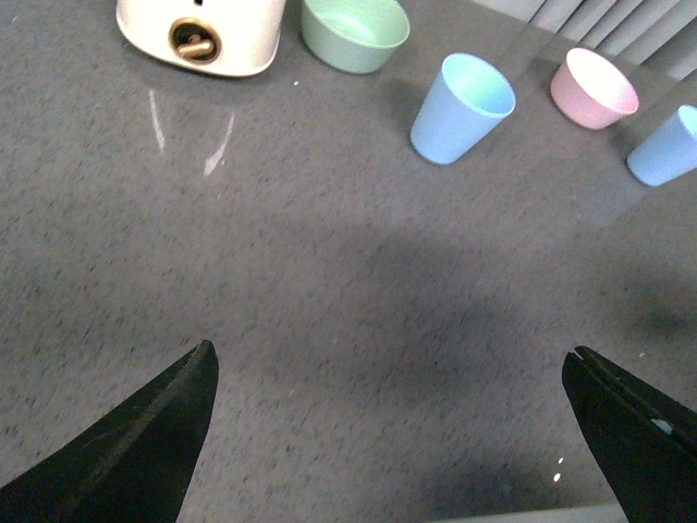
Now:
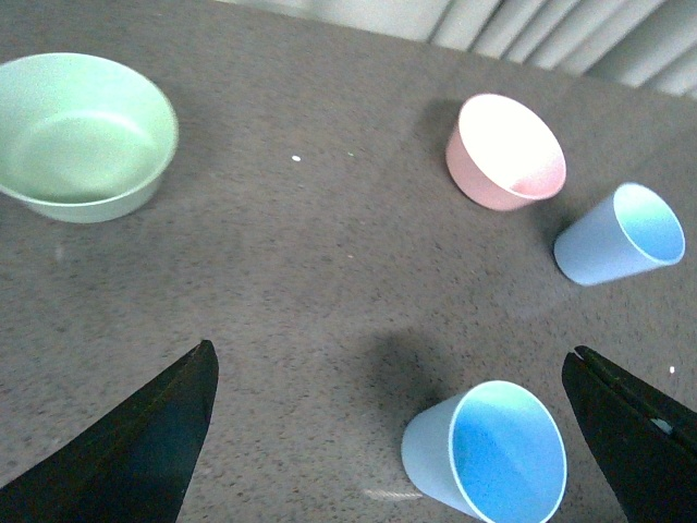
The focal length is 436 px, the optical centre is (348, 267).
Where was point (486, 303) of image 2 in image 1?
[583, 177]
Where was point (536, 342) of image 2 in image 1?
[617, 208]
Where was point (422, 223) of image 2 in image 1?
[538, 123]
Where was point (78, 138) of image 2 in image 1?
[335, 26]
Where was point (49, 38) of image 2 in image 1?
out of view
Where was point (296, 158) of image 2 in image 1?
hidden
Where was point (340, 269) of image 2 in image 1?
[492, 133]
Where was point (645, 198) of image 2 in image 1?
out of view
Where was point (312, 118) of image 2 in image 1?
[460, 50]
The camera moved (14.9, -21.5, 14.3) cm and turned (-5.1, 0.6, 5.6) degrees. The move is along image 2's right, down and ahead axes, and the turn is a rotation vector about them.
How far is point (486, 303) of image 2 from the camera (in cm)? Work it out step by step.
Match in image 1: (583, 177)
Lens distortion: small
With the camera's turn undone = (583, 177) rotated by (5.1, -0.6, -5.6) degrees = (571, 113)
Disparity in y = 113 − 303 = -190 px
Pixels from centre = 113 − 267 = -154 px
Depth = (focal length × move down − pixels from centre × move ahead) / disparity = (436 × (-21.5) − (-154) × 14.3) / (-190) = (-9374 − (-2202.2)) / (-190) = -7171.8 / (-190) = 37.7 cm
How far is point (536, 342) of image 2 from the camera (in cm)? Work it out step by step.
Match in image 1: (617, 208)
Lens distortion: small
With the camera's turn undone = (617, 208) rotated by (5.1, -0.6, -5.6) degrees = (607, 142)
Disparity in y = 142 − 342 = -200 px
Pixels from centre = 142 − 267 = -125 px
Depth = (focal length × move down − pixels from centre × move ahead) / disparity = (436 × (-21.5) − (-125) × 14.3) / (-200) = (-9374 − (-1787.5)) / (-200) = -7586.5 / (-200) = 37.9 cm
